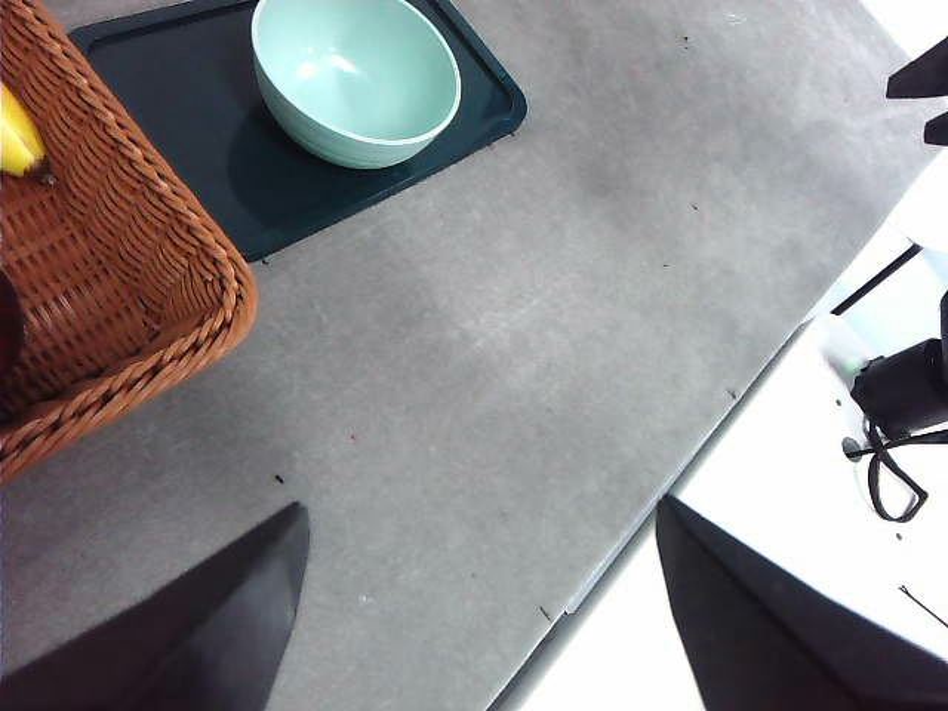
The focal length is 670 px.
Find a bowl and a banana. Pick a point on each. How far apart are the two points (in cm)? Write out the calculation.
Bowl: pixel (357, 74), depth: about 44.1 cm
Banana: pixel (21, 144), depth: about 30.6 cm
Gap across the image: about 15.5 cm
Depth gap = 44.1 - 30.6 = 13.5 cm
Distance = sqrt(gap across the image^2 + depth gap^2) = sqrt(15.5^2 + 13.5^2) = 20.6 cm
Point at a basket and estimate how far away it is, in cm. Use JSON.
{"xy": [137, 292], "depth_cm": 33.0}
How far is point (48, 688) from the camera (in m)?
0.069
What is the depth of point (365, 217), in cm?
41.7
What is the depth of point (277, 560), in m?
0.105
